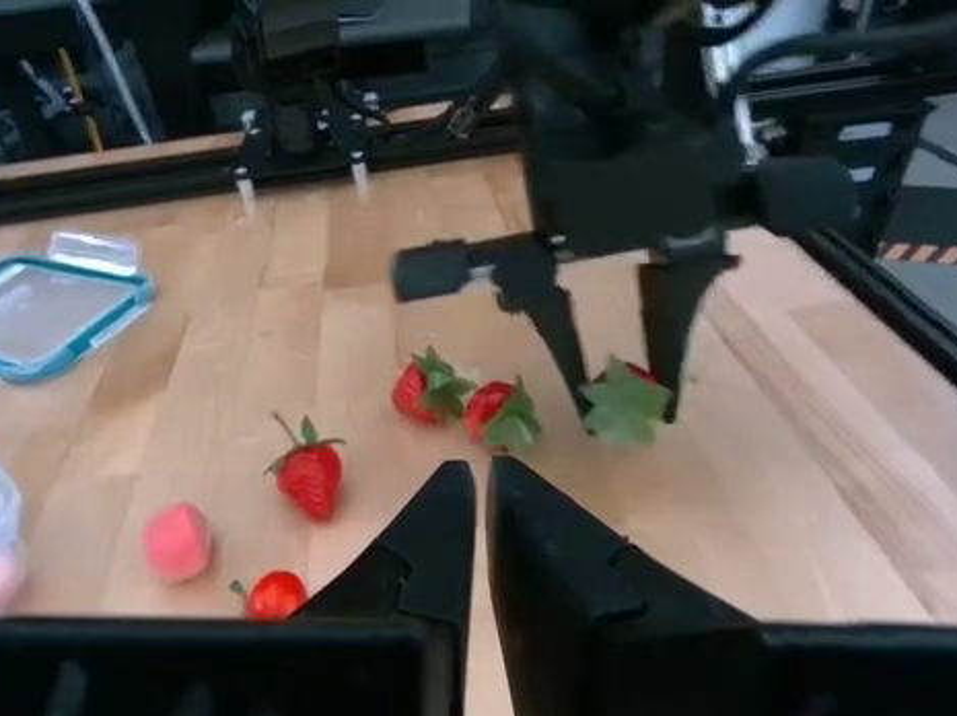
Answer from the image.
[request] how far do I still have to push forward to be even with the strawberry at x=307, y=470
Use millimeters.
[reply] approx. 177 mm
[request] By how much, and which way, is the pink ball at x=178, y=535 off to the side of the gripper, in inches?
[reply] left by 4.4 in
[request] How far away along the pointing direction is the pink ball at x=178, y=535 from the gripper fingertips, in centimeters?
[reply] approx. 14.6 cm
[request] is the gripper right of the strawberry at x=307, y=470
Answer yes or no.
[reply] yes
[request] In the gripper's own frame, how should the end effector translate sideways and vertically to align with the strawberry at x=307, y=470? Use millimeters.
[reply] left by 60 mm; down by 89 mm
